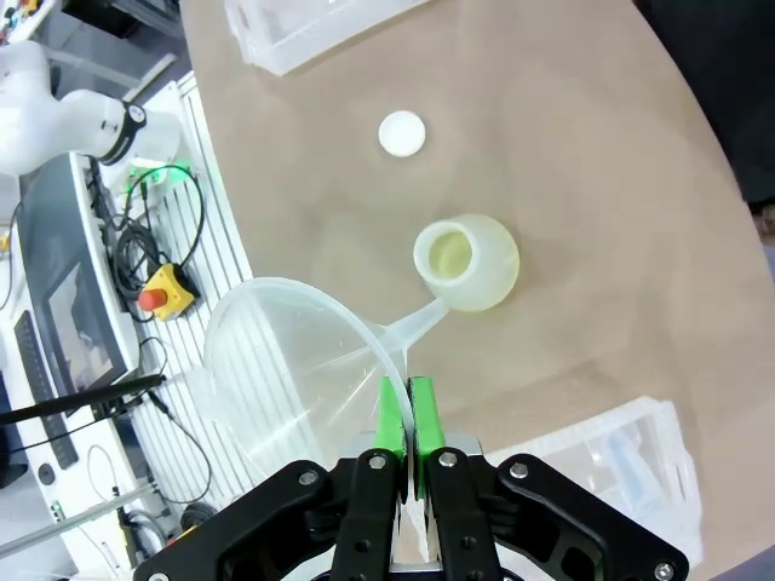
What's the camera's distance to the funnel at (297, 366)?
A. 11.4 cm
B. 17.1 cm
B
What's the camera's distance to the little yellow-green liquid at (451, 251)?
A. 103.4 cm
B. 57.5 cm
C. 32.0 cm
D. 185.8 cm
C
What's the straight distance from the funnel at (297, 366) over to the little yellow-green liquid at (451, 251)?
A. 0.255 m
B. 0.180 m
B
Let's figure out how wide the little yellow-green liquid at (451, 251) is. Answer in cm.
3.2 cm.
